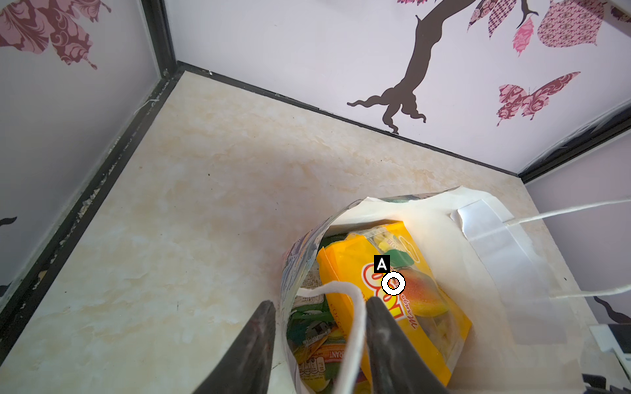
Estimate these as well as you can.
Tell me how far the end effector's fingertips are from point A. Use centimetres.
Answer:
12.7 cm.
